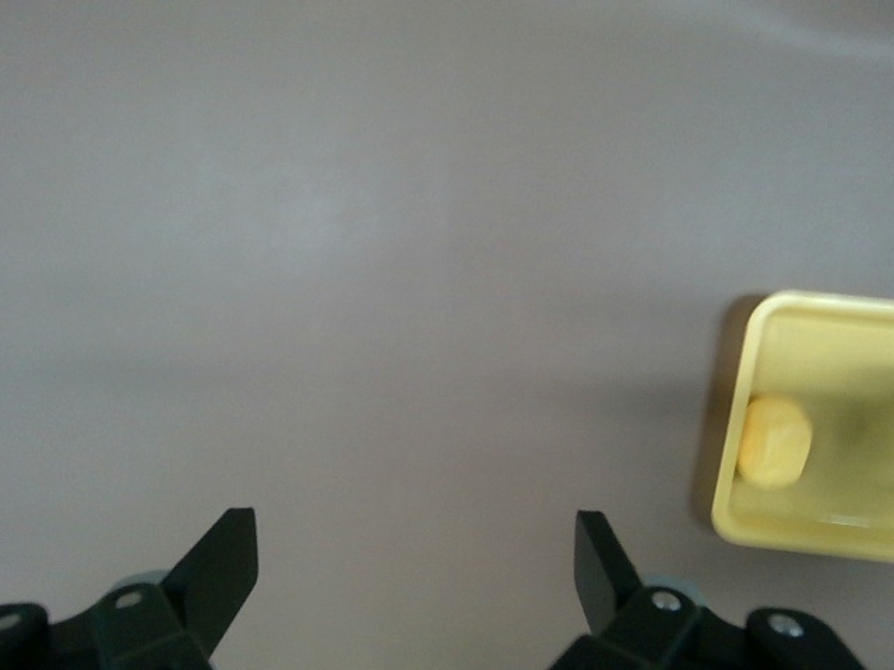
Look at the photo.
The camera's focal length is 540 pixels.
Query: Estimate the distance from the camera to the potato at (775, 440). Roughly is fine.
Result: 52 cm
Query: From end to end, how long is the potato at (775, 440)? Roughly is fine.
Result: 9 cm
